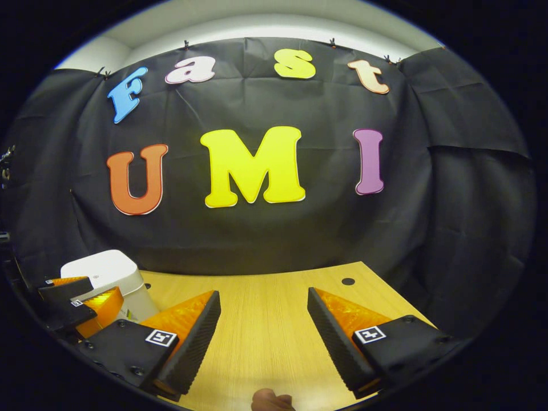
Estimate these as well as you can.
Work out how far the surface at (306, 235) is from the camera's viewpoint. (in cm) A rough figure will do. Tell me briefly. Answer: Roughly 70cm from the viewpoint.
Work out how far the surface at (252, 174) is from the camera's viewpoint. (in cm) A rough figure will do. Tell me briefly. Answer: Roughly 63cm from the viewpoint.
Work out how far the surface at (272, 141) is from the camera's viewpoint. (in cm) A rough figure will do. Tell me briefly. Answer: Roughly 62cm from the viewpoint.
